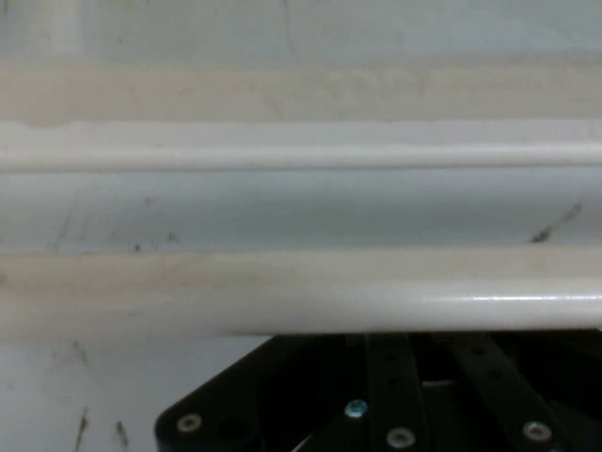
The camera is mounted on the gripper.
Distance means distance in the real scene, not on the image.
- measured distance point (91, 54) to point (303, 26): 4.0 inches
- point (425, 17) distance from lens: 10.8 inches
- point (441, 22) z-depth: 10.7 inches
